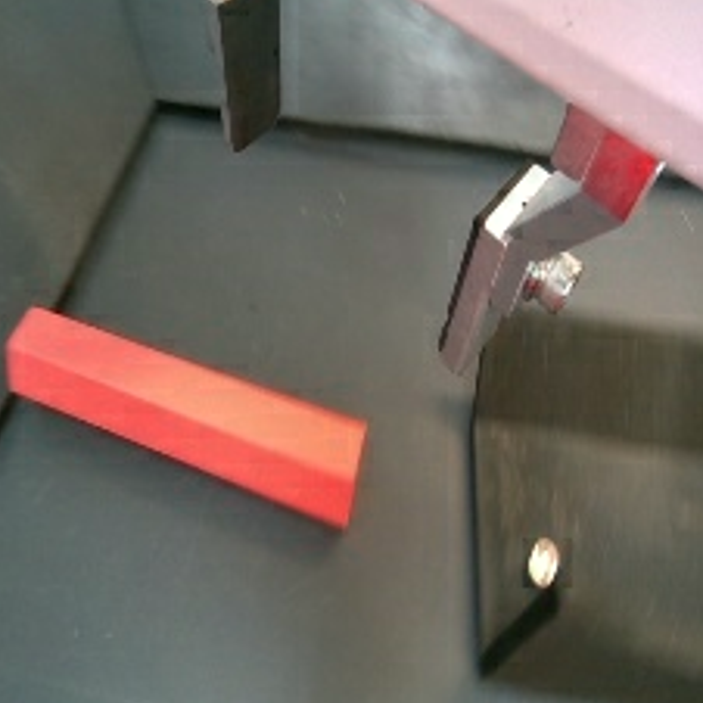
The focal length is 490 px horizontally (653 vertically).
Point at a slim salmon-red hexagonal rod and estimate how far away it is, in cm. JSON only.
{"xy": [300, 455], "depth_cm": 17.9}
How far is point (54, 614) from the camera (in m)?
0.180
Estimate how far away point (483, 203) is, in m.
0.287
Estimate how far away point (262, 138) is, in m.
0.315
